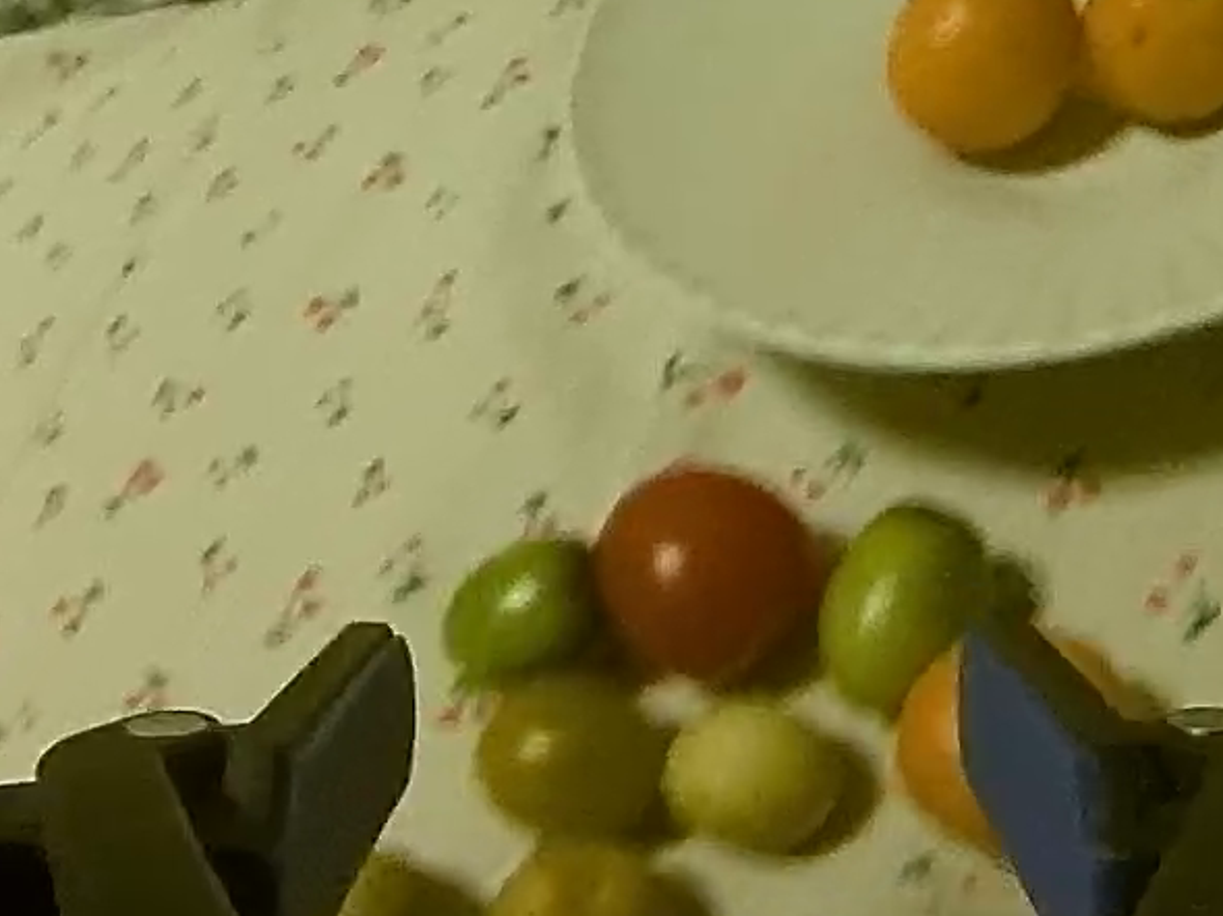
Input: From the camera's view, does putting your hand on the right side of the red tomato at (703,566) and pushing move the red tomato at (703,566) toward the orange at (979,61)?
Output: no
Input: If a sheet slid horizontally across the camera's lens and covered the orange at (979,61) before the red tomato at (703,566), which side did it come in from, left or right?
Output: right
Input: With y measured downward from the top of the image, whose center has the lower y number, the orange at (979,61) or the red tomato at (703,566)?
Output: the orange
